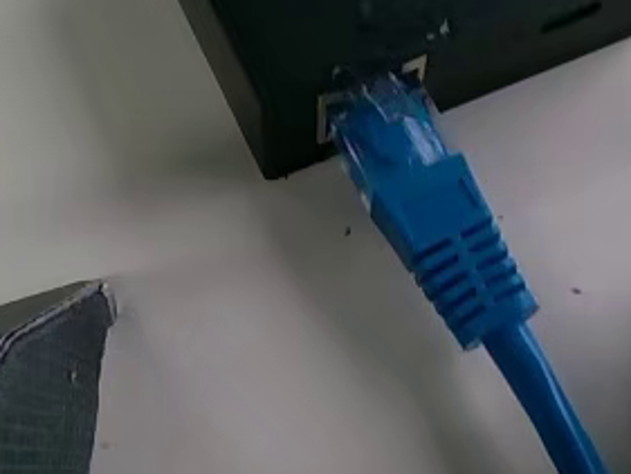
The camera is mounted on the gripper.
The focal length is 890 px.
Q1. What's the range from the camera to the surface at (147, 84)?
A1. Roughly 11.8 cm.

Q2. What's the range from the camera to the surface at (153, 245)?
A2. Roughly 10.9 cm.

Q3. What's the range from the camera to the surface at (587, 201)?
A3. Roughly 11.1 cm.

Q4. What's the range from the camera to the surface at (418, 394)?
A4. Roughly 10.2 cm.

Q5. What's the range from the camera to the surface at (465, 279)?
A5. Roughly 8.7 cm.

